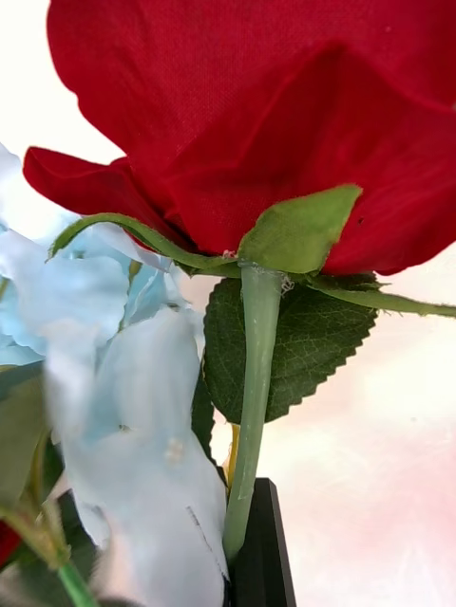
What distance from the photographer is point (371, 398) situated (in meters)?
0.177

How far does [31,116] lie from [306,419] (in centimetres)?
19.4

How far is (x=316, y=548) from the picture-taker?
0.192 metres

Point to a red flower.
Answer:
[256, 122]

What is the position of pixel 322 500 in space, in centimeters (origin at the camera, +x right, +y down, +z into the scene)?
(5.0, 9.9, 18.8)

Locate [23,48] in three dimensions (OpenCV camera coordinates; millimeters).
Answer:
(-91, -116, 167)

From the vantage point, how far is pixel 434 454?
178 mm

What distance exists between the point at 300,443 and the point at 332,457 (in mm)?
17

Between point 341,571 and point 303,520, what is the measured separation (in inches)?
1.39

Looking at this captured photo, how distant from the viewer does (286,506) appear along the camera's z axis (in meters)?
0.191

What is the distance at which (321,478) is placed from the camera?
0.610 ft

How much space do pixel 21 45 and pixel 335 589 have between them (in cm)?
30.9

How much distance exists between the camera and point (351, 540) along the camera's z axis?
190 mm

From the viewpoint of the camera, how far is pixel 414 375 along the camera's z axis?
0.173 metres

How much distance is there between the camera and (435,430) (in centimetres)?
17.6
